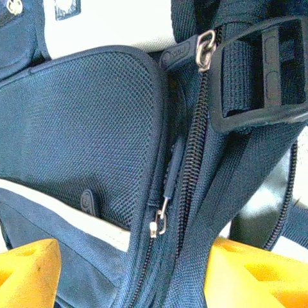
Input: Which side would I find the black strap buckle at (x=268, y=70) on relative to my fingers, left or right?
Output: right
